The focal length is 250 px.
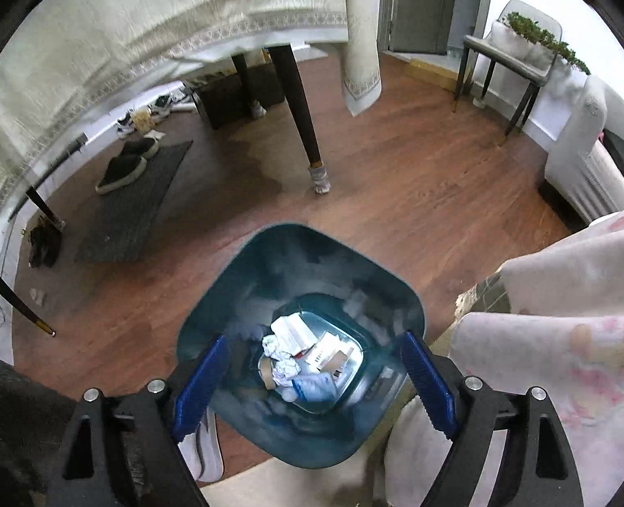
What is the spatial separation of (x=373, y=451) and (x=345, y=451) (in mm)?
267

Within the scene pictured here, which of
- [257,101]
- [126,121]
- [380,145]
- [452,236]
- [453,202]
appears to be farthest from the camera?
[126,121]

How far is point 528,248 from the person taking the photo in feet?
1.91

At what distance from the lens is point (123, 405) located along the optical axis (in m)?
0.05

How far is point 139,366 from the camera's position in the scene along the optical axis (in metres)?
0.48

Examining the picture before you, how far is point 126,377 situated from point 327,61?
1913 mm

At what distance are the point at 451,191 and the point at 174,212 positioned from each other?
2.835 ft

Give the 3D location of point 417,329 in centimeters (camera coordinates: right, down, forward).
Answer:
(11.0, 7.9, 24.0)

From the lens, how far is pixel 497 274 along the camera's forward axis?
24.0 cm

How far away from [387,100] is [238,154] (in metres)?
0.73

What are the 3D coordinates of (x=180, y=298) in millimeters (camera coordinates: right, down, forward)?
(-326, 109, 562)

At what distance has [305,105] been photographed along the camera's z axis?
1.578 ft

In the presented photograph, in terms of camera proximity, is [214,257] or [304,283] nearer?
[304,283]

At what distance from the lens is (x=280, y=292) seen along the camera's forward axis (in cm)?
45.2

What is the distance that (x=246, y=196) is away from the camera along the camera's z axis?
707mm

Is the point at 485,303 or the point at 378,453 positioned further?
the point at 378,453

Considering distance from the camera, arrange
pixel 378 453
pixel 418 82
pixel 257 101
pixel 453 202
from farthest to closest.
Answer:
1. pixel 418 82
2. pixel 257 101
3. pixel 453 202
4. pixel 378 453

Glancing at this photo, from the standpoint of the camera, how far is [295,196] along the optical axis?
69.5 cm

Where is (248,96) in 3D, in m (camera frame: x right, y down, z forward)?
(-0.253, -0.627, 0.847)

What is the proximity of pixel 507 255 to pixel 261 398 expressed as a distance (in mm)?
737

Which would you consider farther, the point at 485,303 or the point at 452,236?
the point at 452,236

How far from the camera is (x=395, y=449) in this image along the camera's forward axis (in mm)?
148

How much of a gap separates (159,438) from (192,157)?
38.48 inches
